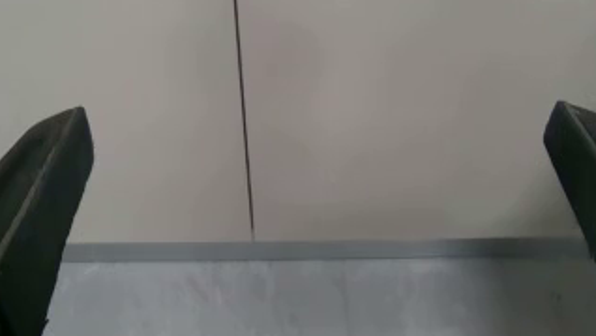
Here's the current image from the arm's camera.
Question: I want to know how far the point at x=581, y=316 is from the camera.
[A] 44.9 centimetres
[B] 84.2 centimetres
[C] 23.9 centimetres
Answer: B

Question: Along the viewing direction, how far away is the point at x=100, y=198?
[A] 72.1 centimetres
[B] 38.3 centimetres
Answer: A

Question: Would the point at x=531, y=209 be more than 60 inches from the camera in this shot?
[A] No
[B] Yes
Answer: A

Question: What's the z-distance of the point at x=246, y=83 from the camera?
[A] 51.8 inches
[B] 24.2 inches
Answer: B

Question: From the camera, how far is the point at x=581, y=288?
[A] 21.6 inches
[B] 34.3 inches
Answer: B

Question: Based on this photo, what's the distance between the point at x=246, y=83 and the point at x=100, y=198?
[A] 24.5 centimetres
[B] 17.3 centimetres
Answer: A

